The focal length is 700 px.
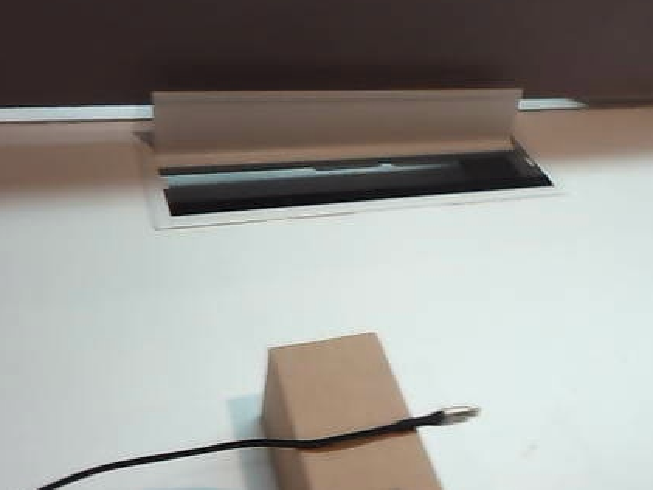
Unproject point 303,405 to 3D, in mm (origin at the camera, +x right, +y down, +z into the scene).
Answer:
(-12, 86, 377)

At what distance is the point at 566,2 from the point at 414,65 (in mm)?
170

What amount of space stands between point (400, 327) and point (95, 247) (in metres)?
0.234

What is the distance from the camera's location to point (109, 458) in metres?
0.416

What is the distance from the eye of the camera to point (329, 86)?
2.280 feet

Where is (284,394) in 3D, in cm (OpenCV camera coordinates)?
(-2.2, 8.1, 38.3)

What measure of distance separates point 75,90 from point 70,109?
48 millimetres

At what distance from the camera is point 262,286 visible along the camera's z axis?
53.6 centimetres

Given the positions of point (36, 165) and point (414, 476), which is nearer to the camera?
point (414, 476)

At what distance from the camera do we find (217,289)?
0.529m

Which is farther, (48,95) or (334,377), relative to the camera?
(48,95)

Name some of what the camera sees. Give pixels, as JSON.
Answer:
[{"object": "charging cable", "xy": [176, 455]}]

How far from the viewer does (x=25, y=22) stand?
1.896 feet

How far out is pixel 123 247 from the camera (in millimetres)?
549

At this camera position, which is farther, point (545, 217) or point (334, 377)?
point (545, 217)

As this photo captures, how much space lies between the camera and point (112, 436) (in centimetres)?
42.7

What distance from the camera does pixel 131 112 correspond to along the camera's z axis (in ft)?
2.245

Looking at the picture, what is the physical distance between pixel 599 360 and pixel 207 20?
42.6 centimetres
